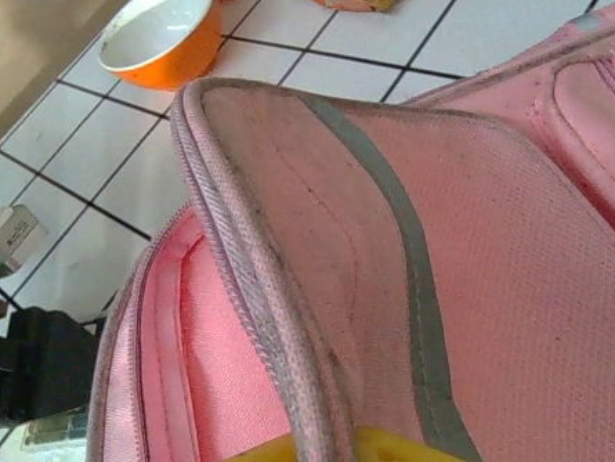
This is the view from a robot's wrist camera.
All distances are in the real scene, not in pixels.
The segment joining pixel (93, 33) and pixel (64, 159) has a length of 10.5 in.
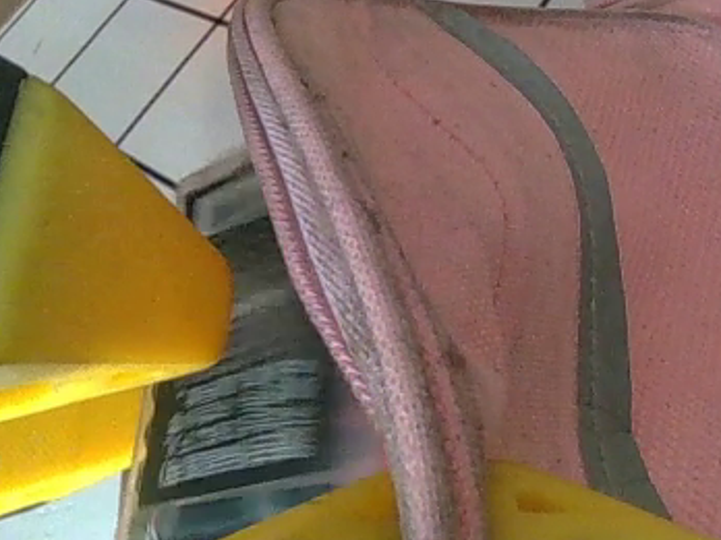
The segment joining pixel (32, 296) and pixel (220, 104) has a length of 15.3 in.
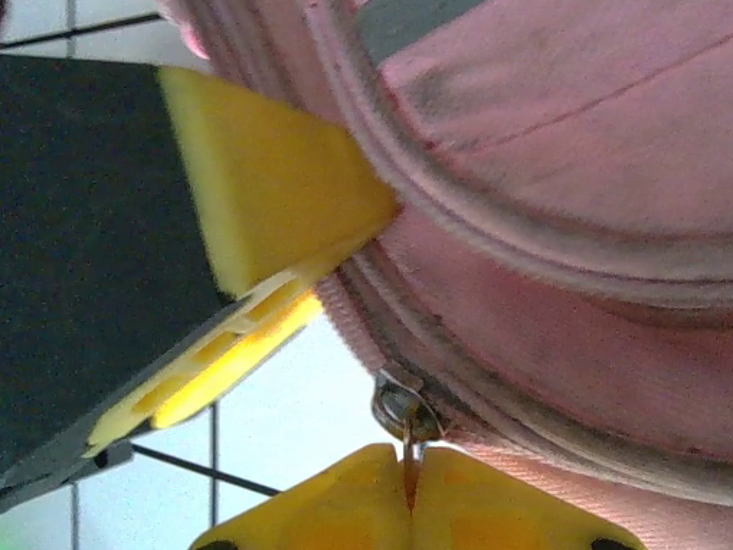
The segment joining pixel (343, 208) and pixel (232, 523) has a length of 1.9 in.
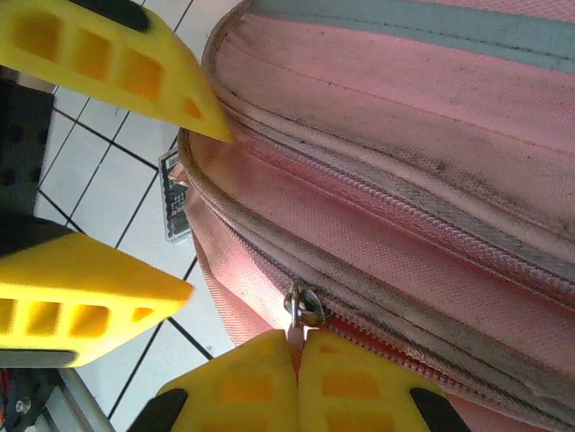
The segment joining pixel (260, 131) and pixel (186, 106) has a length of 1.0 in.
